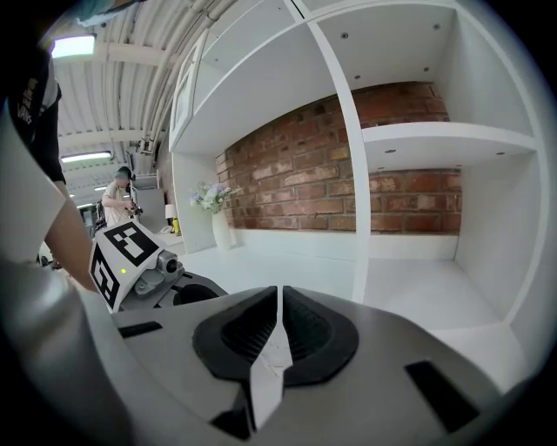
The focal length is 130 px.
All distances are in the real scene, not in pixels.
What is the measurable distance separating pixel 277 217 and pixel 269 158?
0.270 meters

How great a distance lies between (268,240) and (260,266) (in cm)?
14.3

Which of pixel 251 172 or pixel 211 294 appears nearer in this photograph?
pixel 211 294

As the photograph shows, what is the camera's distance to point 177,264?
0.142 meters

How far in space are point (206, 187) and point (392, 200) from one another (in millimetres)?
693

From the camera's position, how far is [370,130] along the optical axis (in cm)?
10.3

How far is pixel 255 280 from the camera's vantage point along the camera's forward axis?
13.03 inches

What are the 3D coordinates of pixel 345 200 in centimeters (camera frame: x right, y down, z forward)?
(22.0, -7.1, 41.0)

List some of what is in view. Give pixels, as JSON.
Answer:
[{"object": "person", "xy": [117, 196]}]

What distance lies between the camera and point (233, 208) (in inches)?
30.45

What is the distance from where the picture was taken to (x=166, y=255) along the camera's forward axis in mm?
130

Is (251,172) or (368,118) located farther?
(251,172)

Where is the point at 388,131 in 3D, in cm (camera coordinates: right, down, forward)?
(10.8, -9.0, 9.3)

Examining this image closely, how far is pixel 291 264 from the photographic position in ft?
1.307

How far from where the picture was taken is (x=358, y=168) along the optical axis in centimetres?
12.0

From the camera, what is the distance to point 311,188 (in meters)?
0.473

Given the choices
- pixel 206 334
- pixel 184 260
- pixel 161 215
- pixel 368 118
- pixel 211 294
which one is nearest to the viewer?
pixel 206 334

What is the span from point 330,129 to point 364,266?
453 millimetres
